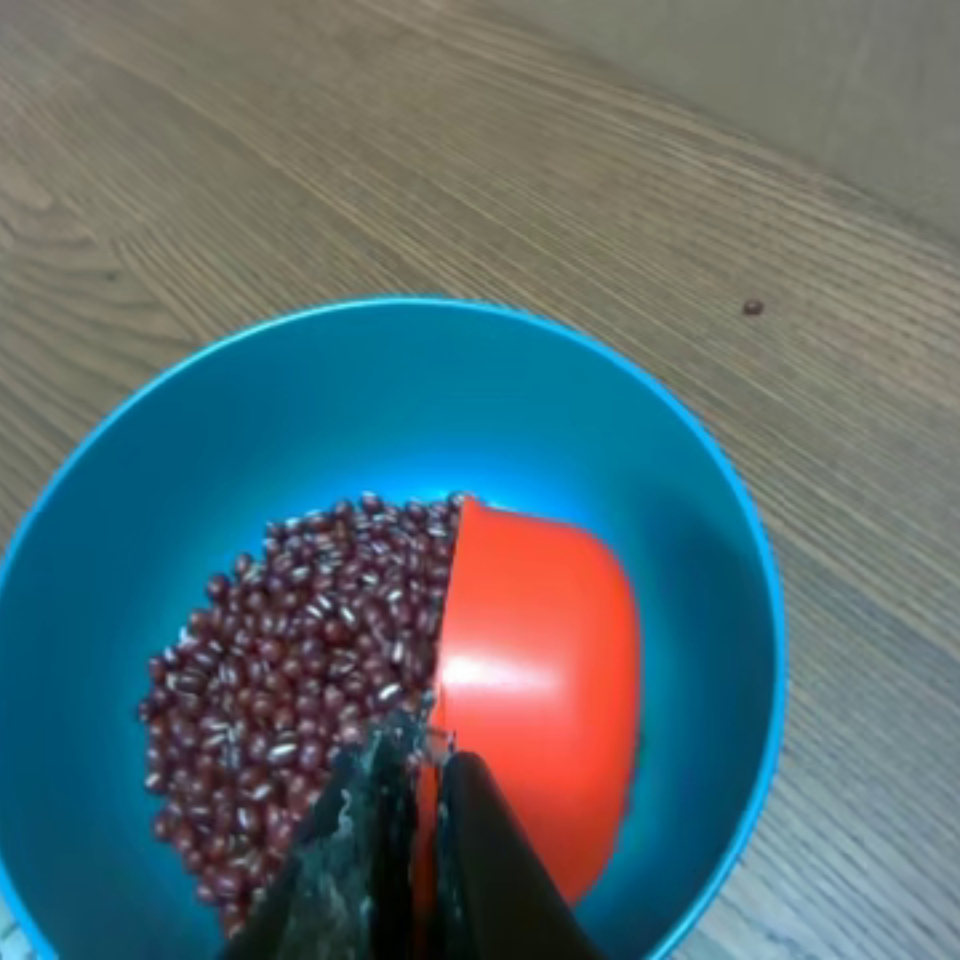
Relative to the gripper, the blue bowl located at (73, 614) is on the left.
The estimated depth of the blue bowl located at (73, 614) from the camera is 21 cm.
